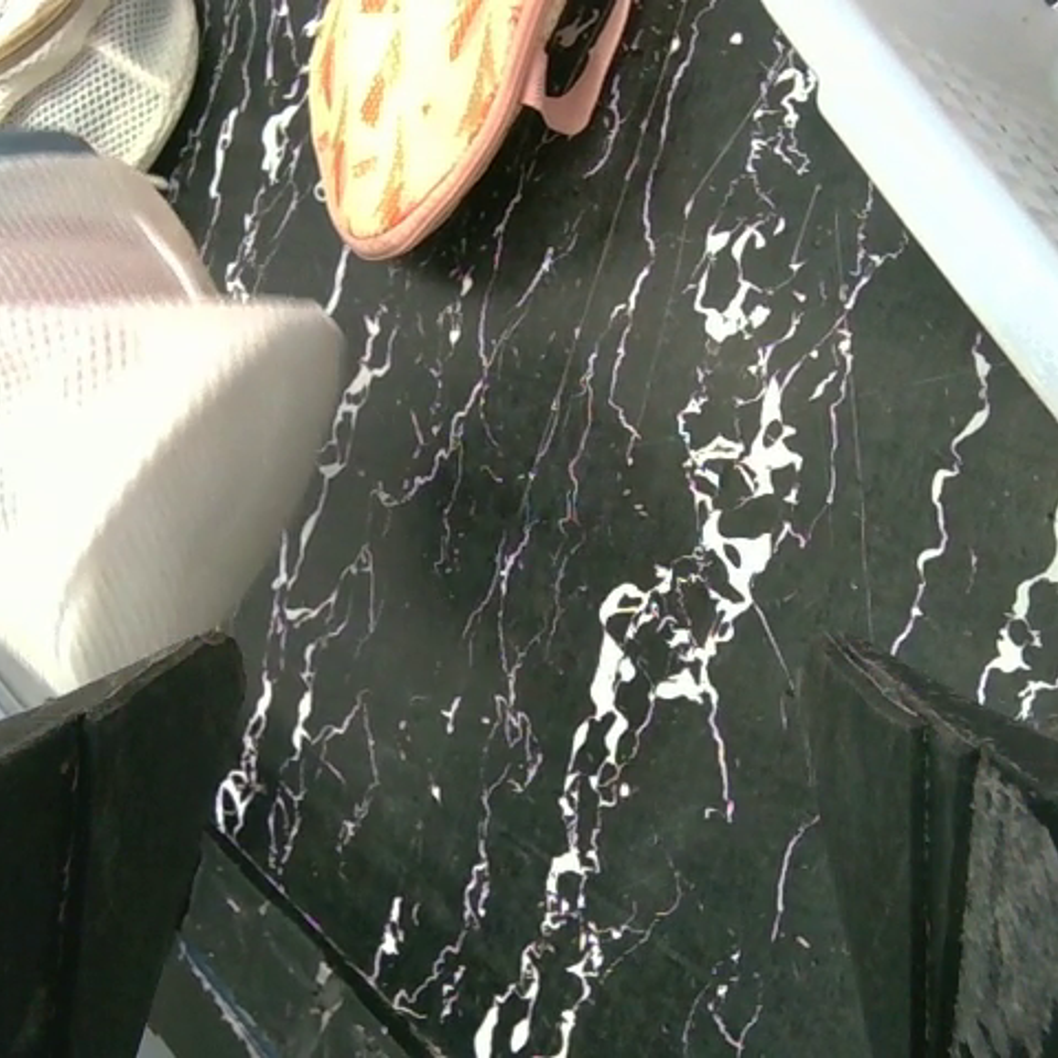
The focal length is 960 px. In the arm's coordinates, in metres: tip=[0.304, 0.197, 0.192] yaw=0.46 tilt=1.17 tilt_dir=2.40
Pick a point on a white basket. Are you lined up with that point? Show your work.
White basket: pixel (992, 131)
Where the gripper would land if lowered straight down: (913, 662)
Gap right in the image ≈ 0.054 m
Gap up in the image ≈ 0.111 m
Image right, in the arm's axes = (cos(yaw), sin(yaw)) = (cos(0.46), sin(0.46)) = (0.896, 0.444)
Image up, in the arm's axes = (-sin(yaw), cos(yaw)) = (-0.444, 0.896)
Move = gap right × image right + gap up × image up = 0.054 × (0.896, 0.444) + 0.111 × (-0.444, 0.896) = (-0.001, 0.123) m
Goal = tip + move = (0.304, 0.197) + (-0.001, 0.123) = (0.303, 0.320) m
Length of the move = √((-0.001)² + 0.123²) = 0.123 m
Lined up (within 0.02 m)? 0.123 ≥ 0.02, so no
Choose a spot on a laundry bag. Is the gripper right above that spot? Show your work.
Laundry bag: pixel (51, 461)
Where the gripper would land if lowered straight down: (913, 662)
Gap right in the image ≈ -0.178 m
Gap up in the image ≈ 0.058 m
Image right, in the arm's axes = (cos(yaw), sin(yaw)) = (cos(0.46), sin(0.46)) = (0.896, 0.444)
Image up, in the arm's axes = (-sin(yaw), cos(yaw)) = (-0.444, 0.896)
Move = gap right × image right + gap up × image up = -0.178 × (0.896, 0.444) + 0.058 × (-0.444, 0.896) = (-0.185, -0.027) m
Goal = tip + move = (0.304, 0.197) + (-0.185, -0.027) = (0.119, 0.170) m
Length of the move = √((-0.185)² + (-0.027)²) = 0.187 m
Lined up (within 0.02 m)? 0.187 ≥ 0.02, so no
